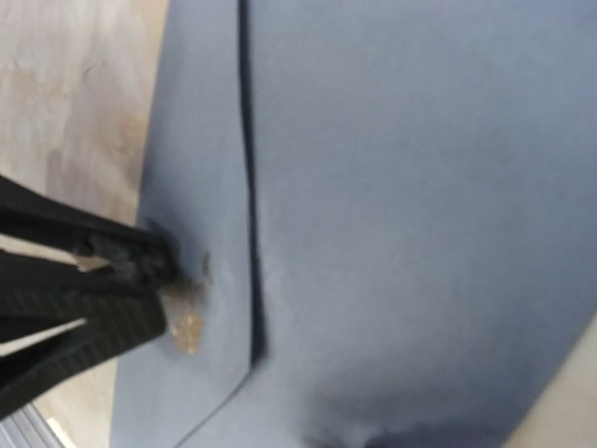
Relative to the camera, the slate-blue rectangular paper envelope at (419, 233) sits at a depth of 3.0 inches.
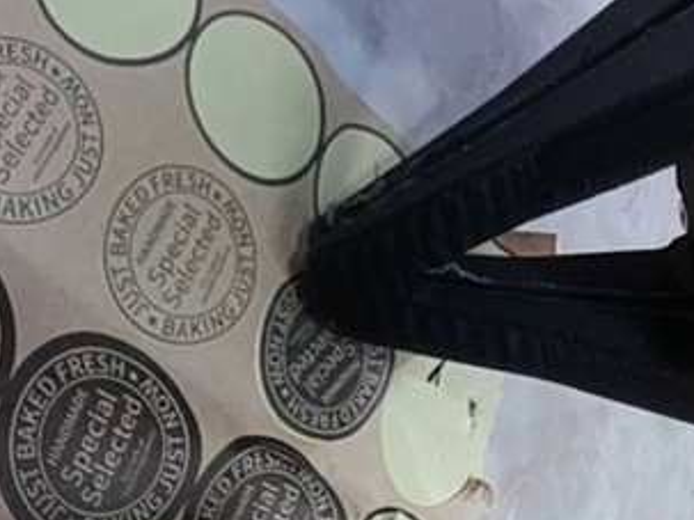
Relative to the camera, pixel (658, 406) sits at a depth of 4.3 inches.
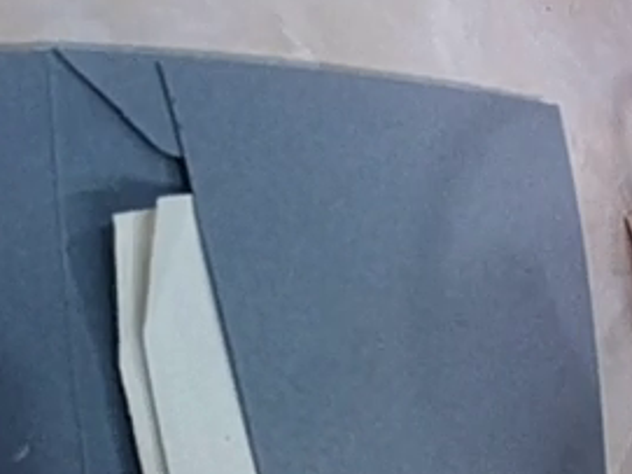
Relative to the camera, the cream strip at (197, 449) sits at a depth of 4.2 inches.
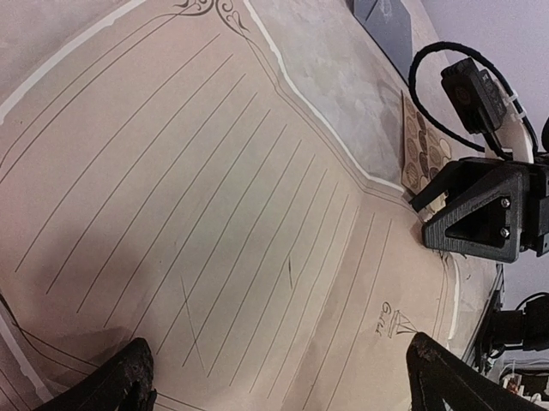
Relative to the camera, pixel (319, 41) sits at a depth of 7.8 inches.
